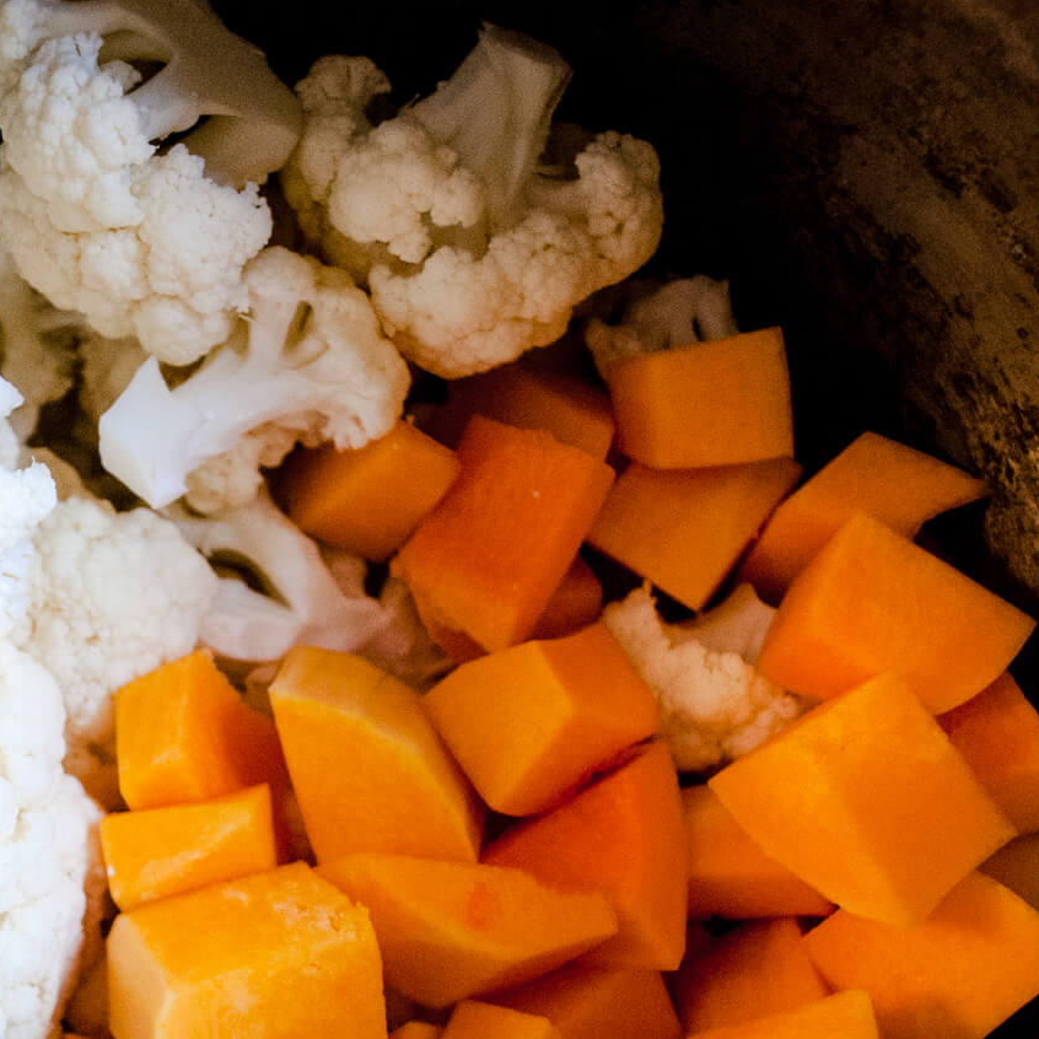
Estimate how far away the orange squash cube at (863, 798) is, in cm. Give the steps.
Opposite edges: (795, 722), (933, 909)
Real size ≈ 2.7 cm
Size in the image = √((933 − 795)² + (909 − 722)²) = 232 px
Focal length ≈ 3110 px
Distance = focal length × real size ÷ size in the image = 3110 × 2.7 ÷ 232 = 36.2 cm
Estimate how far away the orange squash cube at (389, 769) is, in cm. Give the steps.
Opposite edges: (319, 648), (320, 864)
Real size ≈ 2.6 cm
Size in the image = √((320 − 319)² + (864 − 648)²) = 216 px
Distance = focal length × real size ÷ size in the image = 3110 × 2.6 ÷ 216 = 37.4 cm
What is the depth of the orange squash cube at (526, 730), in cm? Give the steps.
Opposite edges: (461, 768), (625, 655)
Real size ≈ 2.4 cm
Size in the image = √((625 − 461)² + (768 − 655)²) = 199 px
Distance = focal length × real size ÷ size in the image = 3110 × 2.4 ÷ 199 = 37.5 cm
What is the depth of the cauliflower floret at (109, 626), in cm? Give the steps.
Opposite edges: (85, 497), (85, 728)
Real size ≈ 2.8 cm
Size in the image = 728 − 497 = 231 px
Distance = focal length × real size ÷ size in the image = 3110 × 2.8 ÷ 231 = 37.7 cm
